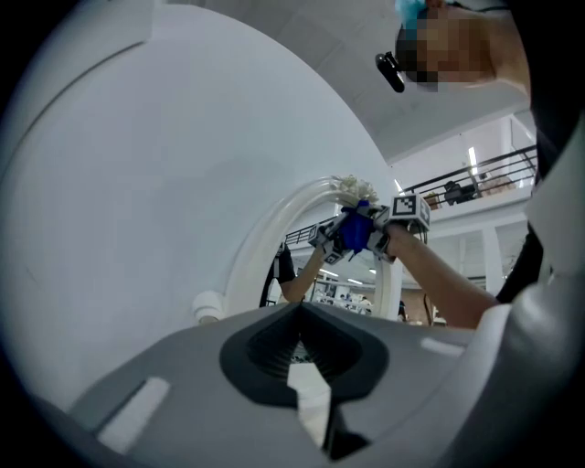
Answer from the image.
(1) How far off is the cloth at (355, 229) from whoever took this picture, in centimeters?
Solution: Roughly 39.1 cm.
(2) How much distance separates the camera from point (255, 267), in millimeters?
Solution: Roughly 205 mm from the viewpoint.
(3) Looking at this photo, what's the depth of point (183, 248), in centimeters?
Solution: That's 18.3 cm.
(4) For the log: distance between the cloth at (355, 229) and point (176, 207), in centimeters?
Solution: The distance is about 42.8 cm.
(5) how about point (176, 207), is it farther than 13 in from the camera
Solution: No
